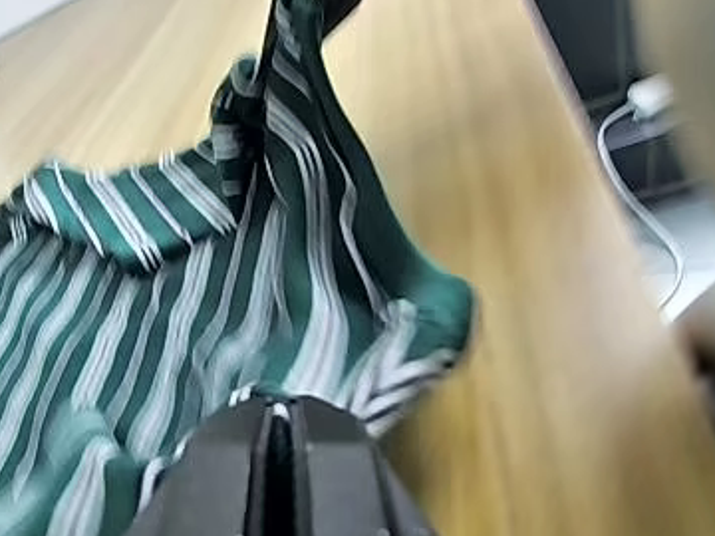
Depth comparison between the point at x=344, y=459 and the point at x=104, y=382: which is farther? I think the point at x=104, y=382.
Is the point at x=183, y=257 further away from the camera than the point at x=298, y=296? Yes.
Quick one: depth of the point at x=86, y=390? It's about 207 millimeters away.
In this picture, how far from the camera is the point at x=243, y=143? It's about 263 millimeters away.
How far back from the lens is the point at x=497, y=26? The camera is 332 millimeters from the point at x=497, y=26.
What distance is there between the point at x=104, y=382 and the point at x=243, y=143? I'd say 118 millimeters.
